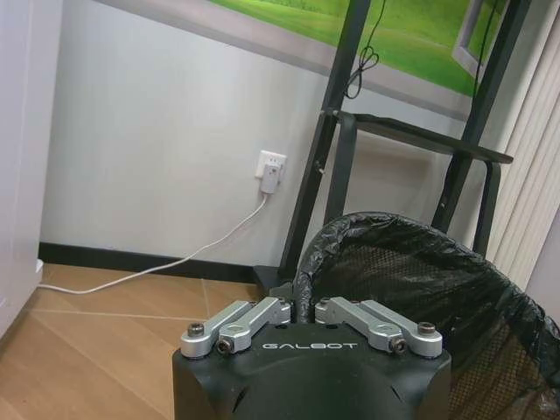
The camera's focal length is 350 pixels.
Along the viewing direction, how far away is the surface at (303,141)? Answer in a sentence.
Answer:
I'd estimate 105 centimeters.
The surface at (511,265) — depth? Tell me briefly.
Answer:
Close to 126 centimeters.
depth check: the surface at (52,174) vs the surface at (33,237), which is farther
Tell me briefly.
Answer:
The surface at (52,174), by depth.
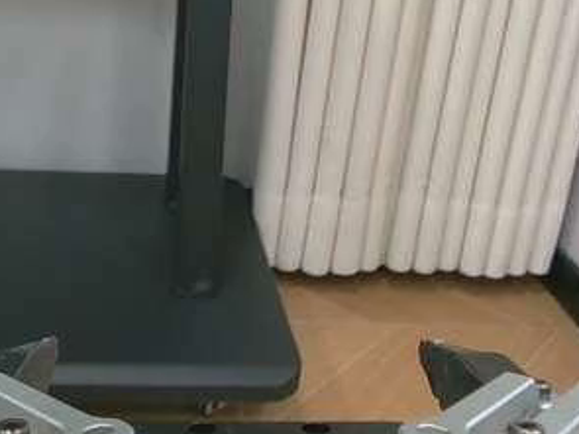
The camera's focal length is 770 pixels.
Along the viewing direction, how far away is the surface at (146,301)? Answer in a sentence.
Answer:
I'd estimate 74 centimeters.
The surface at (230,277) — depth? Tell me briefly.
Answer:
Close to 80 centimeters.
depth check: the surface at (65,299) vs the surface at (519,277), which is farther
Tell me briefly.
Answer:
The surface at (519,277), by depth.
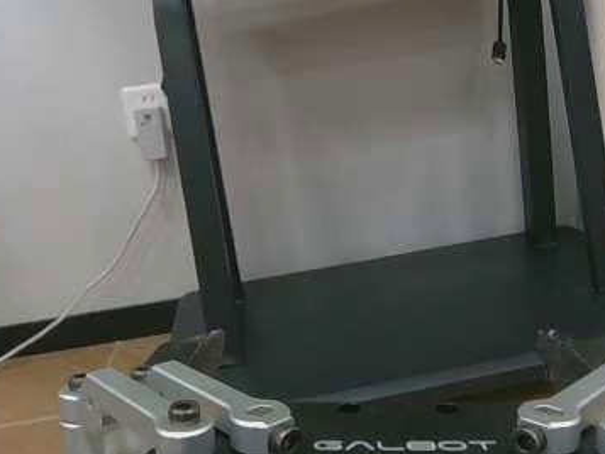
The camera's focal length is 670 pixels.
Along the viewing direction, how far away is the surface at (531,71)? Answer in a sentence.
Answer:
I'd estimate 99 centimeters.
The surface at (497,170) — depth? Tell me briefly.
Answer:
Close to 115 centimeters.
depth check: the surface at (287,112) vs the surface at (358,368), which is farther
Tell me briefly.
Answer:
The surface at (287,112), by depth.
